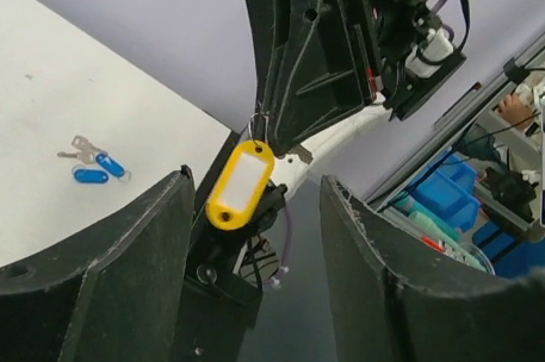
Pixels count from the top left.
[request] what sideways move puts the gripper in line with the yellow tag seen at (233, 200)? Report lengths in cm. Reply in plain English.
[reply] I'd say 1.4cm to the left.
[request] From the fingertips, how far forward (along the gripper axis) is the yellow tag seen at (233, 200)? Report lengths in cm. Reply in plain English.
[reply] Approximately 3.8cm.
